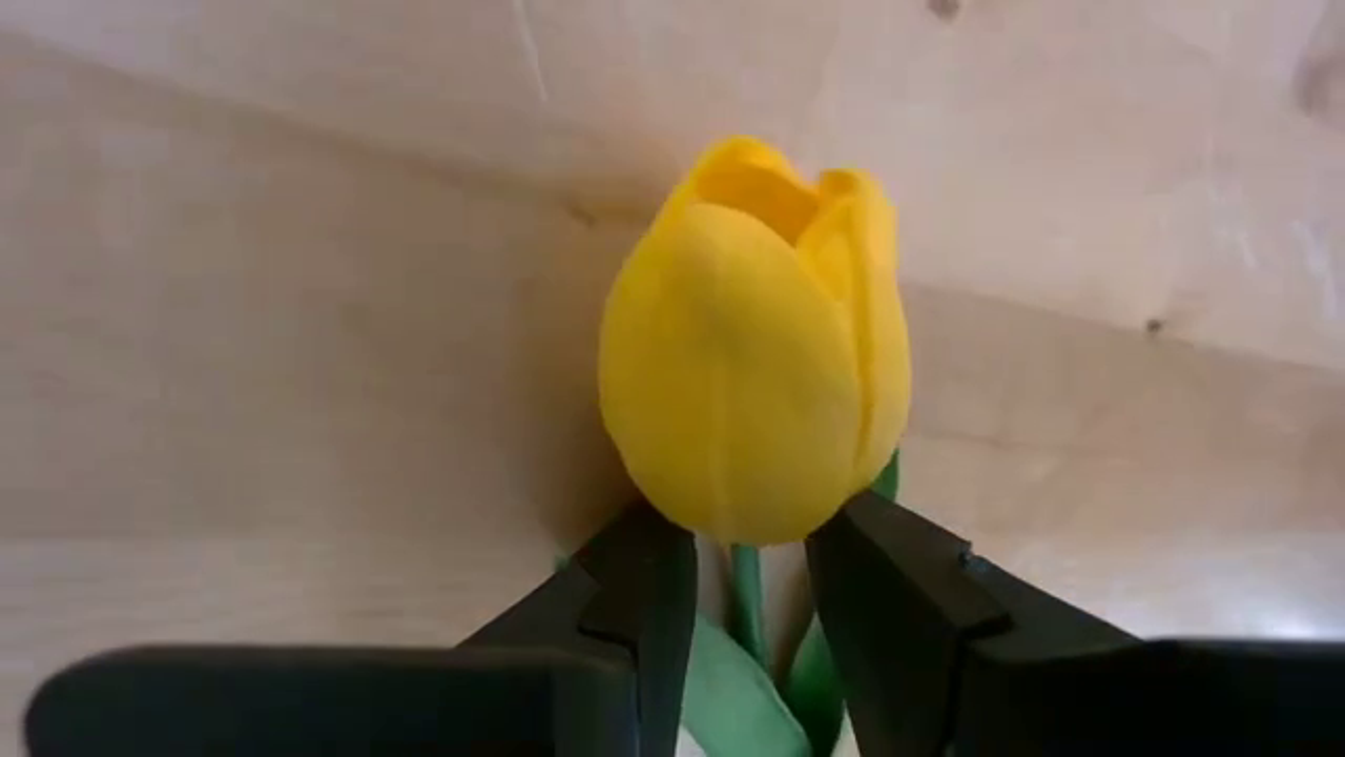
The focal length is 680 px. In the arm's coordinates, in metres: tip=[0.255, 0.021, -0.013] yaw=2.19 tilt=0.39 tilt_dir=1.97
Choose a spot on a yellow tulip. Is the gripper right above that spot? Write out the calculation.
Yellow tulip: at (753, 350)
Going straight down, the gripper lands at: (736, 499)
Error right in the image: about -0.012 m, ignoring height (the point only appears right of the landing spot because of the viewpoint)
Error up in the image: about 0.037 m
Image right, in the arm's axes = (cos(yaw), sin(yaw)) = (cos(2.19), sin(2.19)) = (-0.580, 0.814)
Image up, in the arm's axes = (-sin(yaw), cos(yaw)) = (-0.814, -0.580)
Move = error right * image right + error up * image up = -0.012 * (-0.580, 0.814) + 0.037 * (-0.814, -0.580) = (-0.023, -0.031) m
New position = tip + move = (0.255, 0.021) + (-0.023, -0.031) = (0.232, -0.010) m
Length of the move = sqrt((-0.023)^2 + (-0.031)^2) = 0.039 m
Lined up (within 0.02 m)? 0.039 >= 0.02, so no
